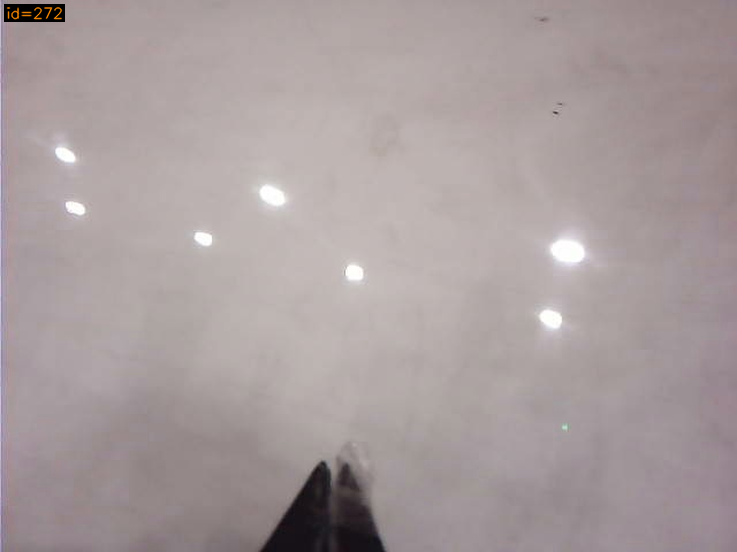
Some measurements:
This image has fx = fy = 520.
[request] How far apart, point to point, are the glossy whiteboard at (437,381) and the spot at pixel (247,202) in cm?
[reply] 17.3
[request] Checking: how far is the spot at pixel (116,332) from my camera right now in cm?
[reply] 33.9
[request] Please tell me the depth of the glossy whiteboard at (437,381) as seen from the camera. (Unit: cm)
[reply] 29.6
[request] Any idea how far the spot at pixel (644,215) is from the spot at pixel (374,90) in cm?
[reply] 19.1
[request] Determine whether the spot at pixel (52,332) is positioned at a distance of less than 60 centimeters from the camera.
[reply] yes
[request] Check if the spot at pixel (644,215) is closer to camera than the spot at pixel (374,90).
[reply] yes
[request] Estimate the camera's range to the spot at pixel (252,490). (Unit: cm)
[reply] 29.8
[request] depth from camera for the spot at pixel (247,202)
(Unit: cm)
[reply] 35.3
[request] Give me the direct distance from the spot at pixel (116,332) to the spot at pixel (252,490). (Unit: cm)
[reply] 13.5
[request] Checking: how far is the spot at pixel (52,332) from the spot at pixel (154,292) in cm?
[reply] 7.2
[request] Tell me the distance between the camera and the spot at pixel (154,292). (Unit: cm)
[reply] 34.4
